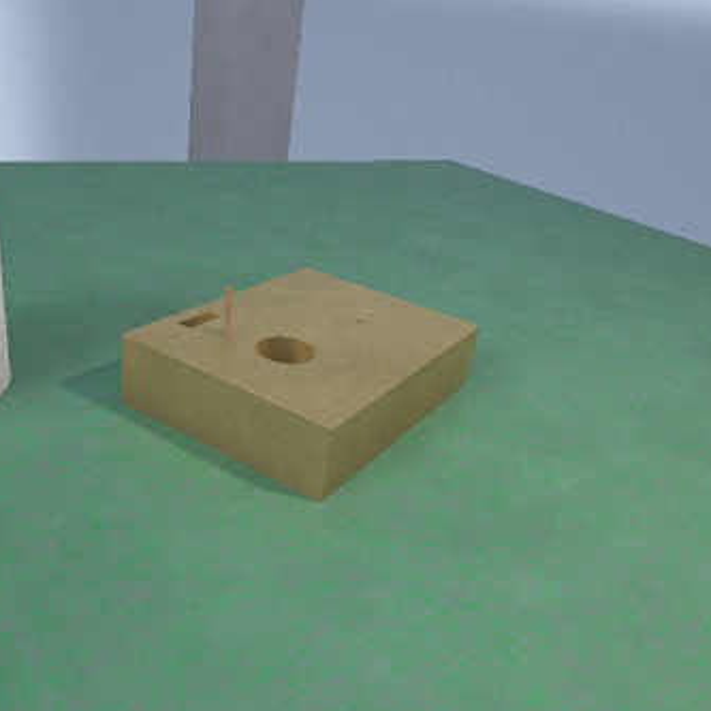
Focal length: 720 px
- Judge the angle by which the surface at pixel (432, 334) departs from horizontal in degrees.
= 0
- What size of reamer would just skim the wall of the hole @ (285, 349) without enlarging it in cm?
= 3.9
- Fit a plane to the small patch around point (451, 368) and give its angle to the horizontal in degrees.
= 90
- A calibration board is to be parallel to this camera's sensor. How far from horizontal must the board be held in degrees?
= 66
